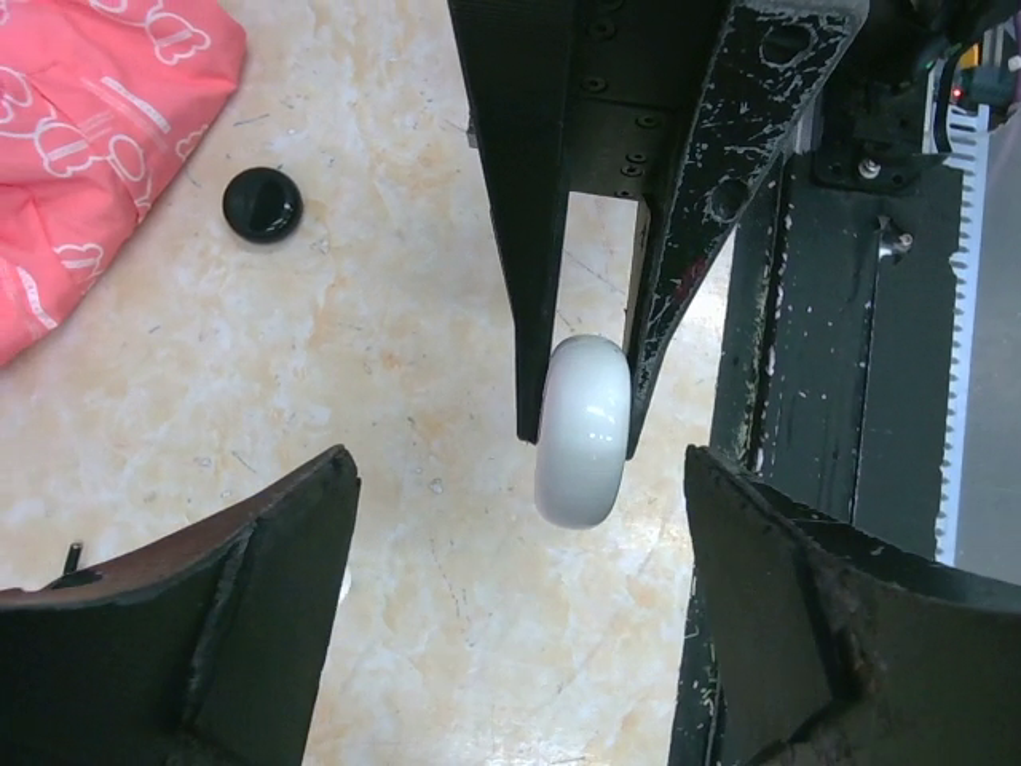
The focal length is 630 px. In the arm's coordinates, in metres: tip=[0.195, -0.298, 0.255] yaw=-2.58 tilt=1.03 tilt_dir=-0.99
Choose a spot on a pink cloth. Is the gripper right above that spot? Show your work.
Pink cloth: at (115, 86)
Where the gripper would land: (540, 477)
Offset right in the picture ≈ -0.240 m
Offset up in the picture ≈ 0.219 m
Picture right, in the arm's axes = (cos(yaw), sin(yaw)) = (cos(-2.58), sin(-2.58)) = (-0.846, -0.533)
Picture up, in the arm's axes = (-sin(yaw), cos(yaw)) = (0.533, -0.846)
Move = offset right × picture right + offset up × picture up = -0.240 × (-0.846, -0.533) + 0.219 × (0.533, -0.846) = (0.320, -0.057) m
Goal = tip + move = (0.195, -0.298) + (0.320, -0.057) = (0.515, -0.355) m
Distance to move = √(0.320² + (-0.057)²) = 0.325 m
Lined up (within 0.02 m)? 0.325 ≥ 0.02, so no
